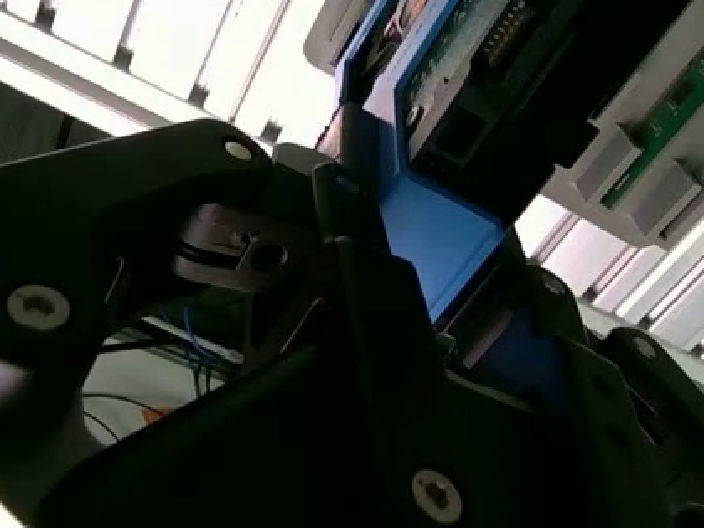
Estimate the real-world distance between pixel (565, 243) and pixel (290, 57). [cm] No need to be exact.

17

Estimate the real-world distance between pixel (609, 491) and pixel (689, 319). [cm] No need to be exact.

34

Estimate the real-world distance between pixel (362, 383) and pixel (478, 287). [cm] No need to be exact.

6

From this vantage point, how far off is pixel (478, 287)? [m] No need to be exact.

0.13

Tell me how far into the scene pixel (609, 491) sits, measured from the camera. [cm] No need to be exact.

7

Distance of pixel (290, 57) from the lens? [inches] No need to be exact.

12

